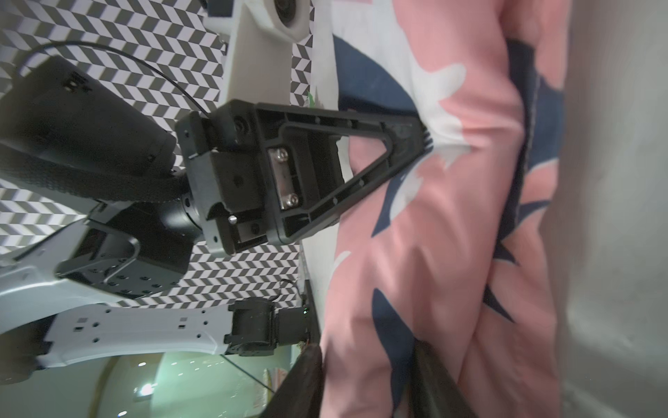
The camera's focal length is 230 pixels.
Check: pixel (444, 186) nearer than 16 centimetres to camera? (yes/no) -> yes
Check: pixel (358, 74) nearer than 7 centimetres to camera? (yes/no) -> no
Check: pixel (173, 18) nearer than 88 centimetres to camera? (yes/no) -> yes
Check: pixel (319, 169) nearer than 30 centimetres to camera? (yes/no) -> yes
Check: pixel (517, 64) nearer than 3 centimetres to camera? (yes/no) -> no
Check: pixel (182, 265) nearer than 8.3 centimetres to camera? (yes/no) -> no
